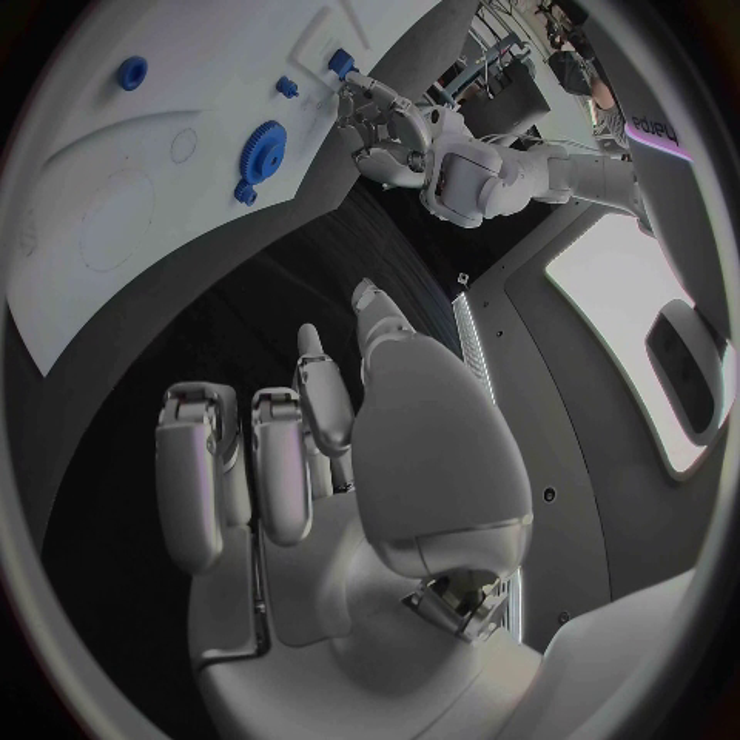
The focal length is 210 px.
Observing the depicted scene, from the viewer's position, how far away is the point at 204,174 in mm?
120

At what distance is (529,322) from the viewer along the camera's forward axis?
1.734m

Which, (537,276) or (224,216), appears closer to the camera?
(224,216)

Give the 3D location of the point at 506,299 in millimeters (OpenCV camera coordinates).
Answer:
(1781, -696, 2197)

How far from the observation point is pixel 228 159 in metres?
0.134

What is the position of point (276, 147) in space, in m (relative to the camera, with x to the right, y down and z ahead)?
(-0.088, -0.181, 0.155)

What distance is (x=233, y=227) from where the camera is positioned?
235mm

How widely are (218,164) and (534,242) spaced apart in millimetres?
3342

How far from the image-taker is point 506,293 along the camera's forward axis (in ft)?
7.305

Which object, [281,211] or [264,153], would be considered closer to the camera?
[264,153]

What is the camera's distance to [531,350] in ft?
5.286

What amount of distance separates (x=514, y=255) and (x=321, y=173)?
3.155 meters

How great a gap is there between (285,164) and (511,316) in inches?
100.81

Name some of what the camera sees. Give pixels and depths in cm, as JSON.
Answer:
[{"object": "gear", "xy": [270, 150], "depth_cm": 15.2}]

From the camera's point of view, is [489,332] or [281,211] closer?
[281,211]

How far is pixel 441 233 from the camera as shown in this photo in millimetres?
2649

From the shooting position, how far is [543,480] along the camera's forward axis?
1.075 m

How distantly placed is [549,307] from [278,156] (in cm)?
240.2
